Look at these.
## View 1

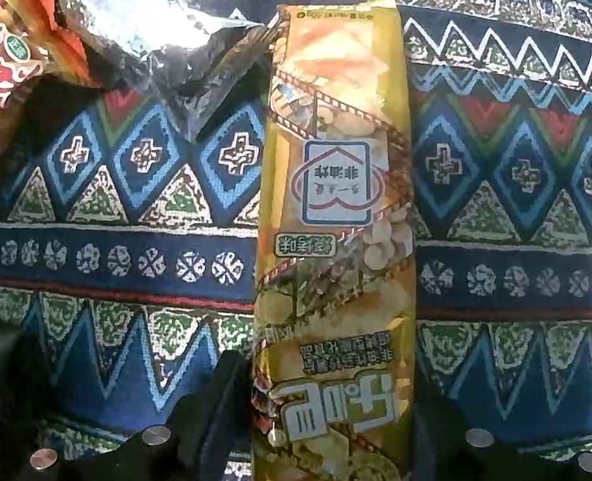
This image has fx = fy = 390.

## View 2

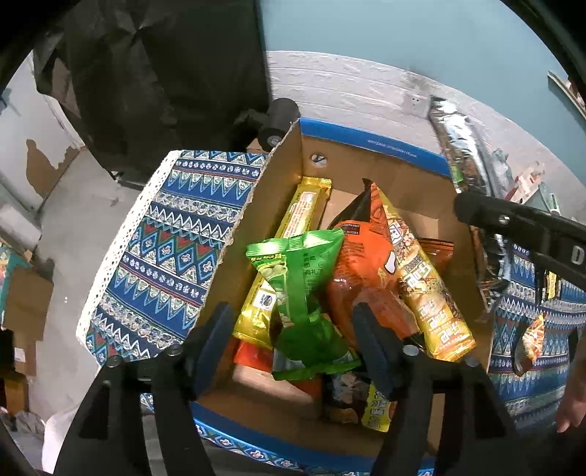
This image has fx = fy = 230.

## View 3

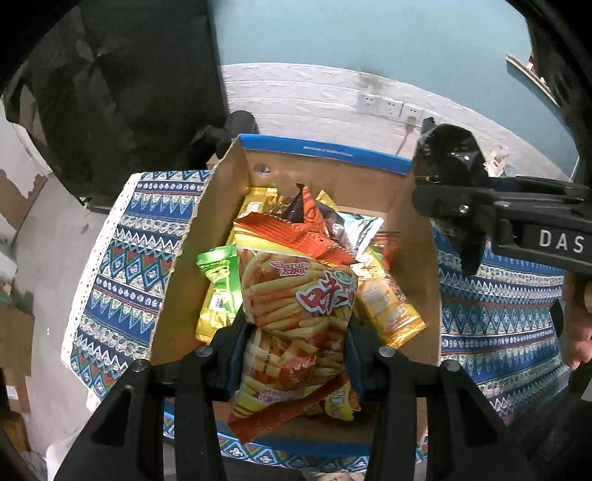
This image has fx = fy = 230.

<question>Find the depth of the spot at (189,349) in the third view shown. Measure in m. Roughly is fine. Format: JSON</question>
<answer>{"value_m": 0.17}</answer>
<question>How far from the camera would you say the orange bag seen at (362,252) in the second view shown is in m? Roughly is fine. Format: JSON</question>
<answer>{"value_m": 0.17}</answer>
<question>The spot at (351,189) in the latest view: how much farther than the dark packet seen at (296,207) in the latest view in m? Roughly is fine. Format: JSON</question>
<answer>{"value_m": 0.07}</answer>
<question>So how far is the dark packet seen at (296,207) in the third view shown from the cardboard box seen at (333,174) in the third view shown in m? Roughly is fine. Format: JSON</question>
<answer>{"value_m": 0.09}</answer>
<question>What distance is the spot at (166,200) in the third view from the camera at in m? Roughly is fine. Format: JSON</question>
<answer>{"value_m": 0.31}</answer>
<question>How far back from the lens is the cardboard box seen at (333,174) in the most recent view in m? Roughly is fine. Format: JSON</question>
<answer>{"value_m": 0.26}</answer>
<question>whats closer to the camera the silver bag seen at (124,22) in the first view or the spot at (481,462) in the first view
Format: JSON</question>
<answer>{"value": "spot at (481,462) in the first view"}</answer>
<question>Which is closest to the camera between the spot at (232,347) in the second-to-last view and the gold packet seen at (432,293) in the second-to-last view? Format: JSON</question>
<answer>{"value": "gold packet seen at (432,293) in the second-to-last view"}</answer>
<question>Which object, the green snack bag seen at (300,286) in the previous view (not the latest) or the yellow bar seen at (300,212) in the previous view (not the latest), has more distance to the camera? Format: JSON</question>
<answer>{"value": "yellow bar"}</answer>
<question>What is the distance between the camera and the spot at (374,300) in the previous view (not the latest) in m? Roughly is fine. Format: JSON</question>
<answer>{"value_m": 0.14}</answer>
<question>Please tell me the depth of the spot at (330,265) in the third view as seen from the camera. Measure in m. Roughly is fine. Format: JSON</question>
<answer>{"value_m": 0.10}</answer>
